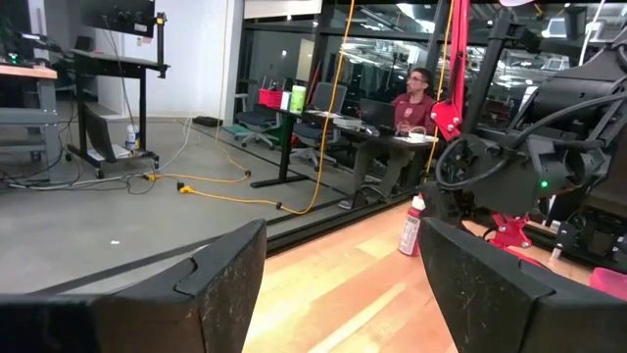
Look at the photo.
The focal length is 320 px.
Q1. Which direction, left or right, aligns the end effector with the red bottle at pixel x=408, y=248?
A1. right

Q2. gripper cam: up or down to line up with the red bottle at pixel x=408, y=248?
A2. down

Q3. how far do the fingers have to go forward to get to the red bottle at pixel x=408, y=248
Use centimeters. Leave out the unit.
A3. 35.0

